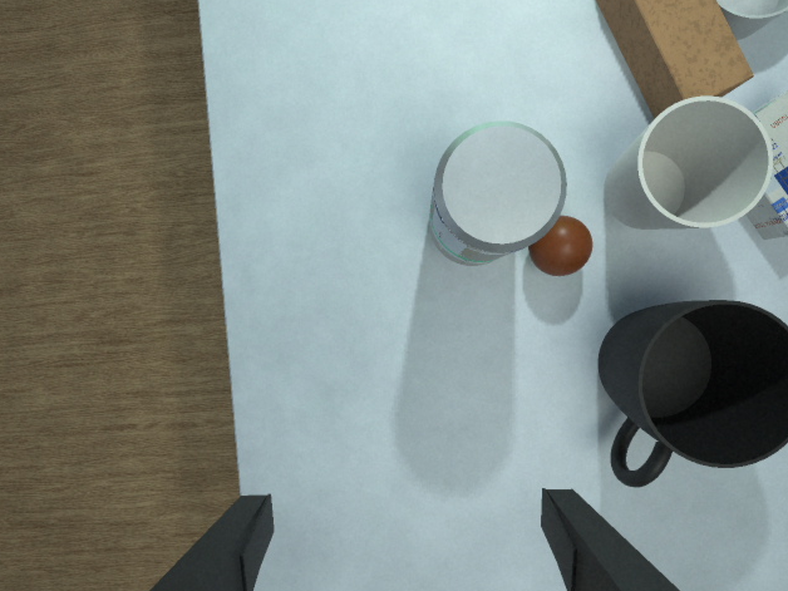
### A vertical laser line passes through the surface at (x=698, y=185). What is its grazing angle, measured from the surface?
7°.

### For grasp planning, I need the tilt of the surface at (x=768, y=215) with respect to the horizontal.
90°.

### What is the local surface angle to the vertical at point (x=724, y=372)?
9°.

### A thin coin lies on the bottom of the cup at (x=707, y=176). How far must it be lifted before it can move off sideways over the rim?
2.7in.

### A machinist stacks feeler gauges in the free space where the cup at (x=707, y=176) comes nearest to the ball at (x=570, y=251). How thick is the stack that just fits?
1.1in.

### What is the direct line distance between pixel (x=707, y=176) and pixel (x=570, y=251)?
4.4in.

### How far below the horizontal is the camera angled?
87°.

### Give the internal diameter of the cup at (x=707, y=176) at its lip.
2.8in.

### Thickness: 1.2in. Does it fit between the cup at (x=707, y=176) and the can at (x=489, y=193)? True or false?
True.

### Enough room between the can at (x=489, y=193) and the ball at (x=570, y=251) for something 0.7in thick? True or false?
False.

